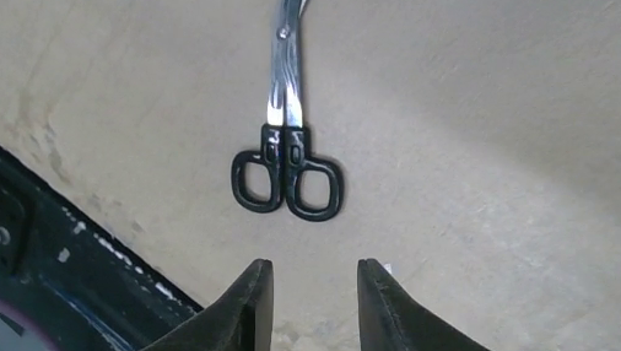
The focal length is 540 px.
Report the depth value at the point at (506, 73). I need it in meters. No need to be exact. Roughly 0.22 m from the viewpoint.
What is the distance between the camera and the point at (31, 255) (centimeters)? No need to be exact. I'd say 38 cm.
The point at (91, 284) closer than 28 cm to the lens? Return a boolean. false
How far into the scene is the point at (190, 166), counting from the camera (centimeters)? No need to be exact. I'd say 30 cm.
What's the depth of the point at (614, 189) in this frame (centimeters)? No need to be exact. The point at (614, 189) sits about 21 cm away.
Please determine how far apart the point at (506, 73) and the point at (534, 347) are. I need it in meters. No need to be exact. About 0.12 m.
